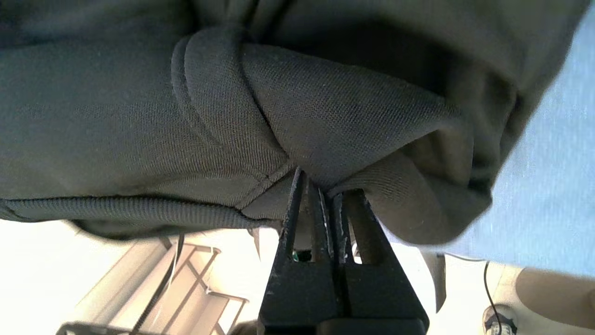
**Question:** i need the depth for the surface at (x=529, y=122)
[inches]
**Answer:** About 7.2 in from the camera.

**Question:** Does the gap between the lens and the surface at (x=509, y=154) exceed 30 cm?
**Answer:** no

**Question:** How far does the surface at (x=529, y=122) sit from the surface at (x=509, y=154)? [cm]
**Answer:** Best guess: 2.6 cm.

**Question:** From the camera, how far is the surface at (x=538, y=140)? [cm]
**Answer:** Estimated at 18.8 cm.

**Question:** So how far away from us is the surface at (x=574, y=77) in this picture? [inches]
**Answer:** I'd estimate 6.4 in.

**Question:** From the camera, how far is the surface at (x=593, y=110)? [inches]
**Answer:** It's roughly 6.7 in from the lens.

